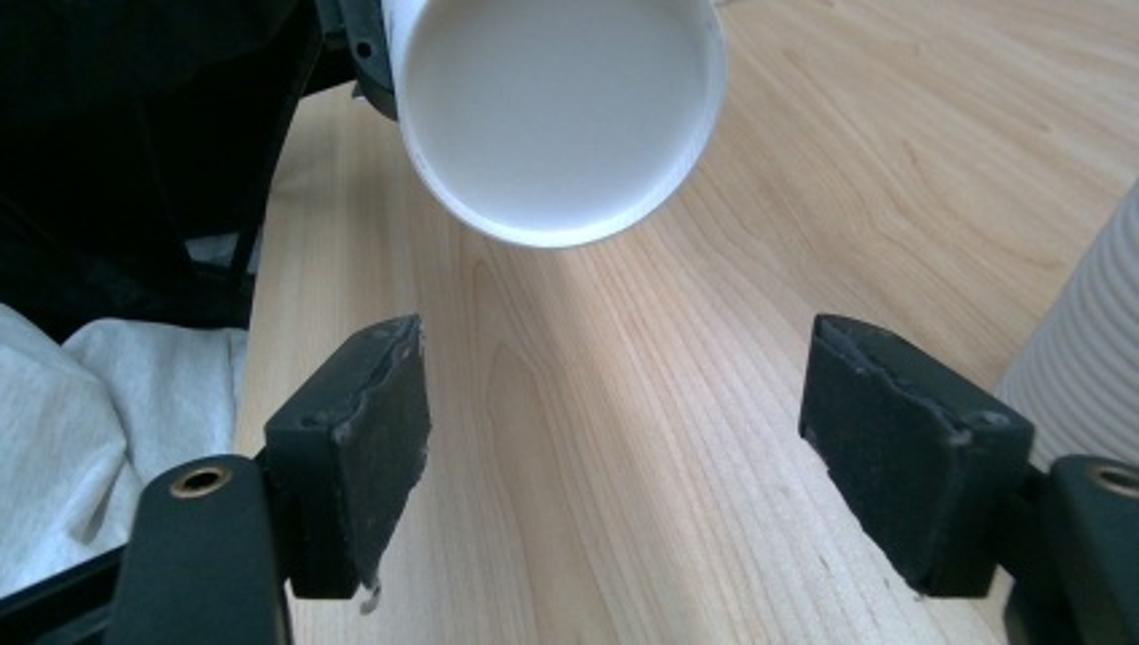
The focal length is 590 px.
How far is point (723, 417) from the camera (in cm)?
21.9
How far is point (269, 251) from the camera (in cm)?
34.6
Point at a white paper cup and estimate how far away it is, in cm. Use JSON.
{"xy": [560, 92], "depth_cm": 10.2}
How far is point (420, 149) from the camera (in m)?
0.102
